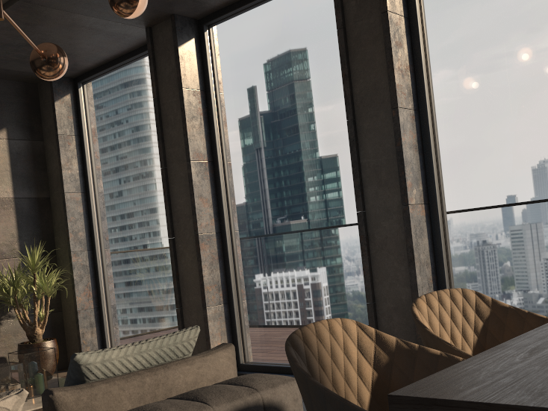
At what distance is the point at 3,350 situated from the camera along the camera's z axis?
623 cm

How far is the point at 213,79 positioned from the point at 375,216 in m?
2.09

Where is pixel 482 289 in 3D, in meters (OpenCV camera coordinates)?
(1.29, 0.52, 4.12)

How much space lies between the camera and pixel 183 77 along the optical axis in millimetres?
5433

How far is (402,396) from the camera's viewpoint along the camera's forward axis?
1087 millimetres

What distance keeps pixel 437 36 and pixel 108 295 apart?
4135mm

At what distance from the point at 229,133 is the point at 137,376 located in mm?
3599

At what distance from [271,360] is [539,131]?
265 centimetres

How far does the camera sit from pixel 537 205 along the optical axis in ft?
12.8

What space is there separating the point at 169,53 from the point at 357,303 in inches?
102

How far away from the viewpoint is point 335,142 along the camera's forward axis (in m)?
4.81

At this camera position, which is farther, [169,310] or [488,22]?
[169,310]

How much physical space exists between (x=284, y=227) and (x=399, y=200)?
1201 mm

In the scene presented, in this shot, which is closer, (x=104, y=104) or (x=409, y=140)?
(x=409, y=140)

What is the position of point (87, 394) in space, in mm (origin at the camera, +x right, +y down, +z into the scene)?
(-562, 569, 1933)

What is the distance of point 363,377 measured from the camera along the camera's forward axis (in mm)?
1720

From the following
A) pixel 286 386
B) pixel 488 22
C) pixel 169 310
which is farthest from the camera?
pixel 169 310

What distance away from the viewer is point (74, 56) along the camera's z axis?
20.3 feet

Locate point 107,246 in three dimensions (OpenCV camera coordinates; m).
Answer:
(-1.71, 0.42, 6.66)

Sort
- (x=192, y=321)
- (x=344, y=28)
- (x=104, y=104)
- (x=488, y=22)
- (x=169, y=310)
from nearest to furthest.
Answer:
(x=488, y=22) → (x=344, y=28) → (x=192, y=321) → (x=169, y=310) → (x=104, y=104)

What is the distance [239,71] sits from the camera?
5.40 meters

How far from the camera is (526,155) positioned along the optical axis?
3.94m

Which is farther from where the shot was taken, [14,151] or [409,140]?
[14,151]
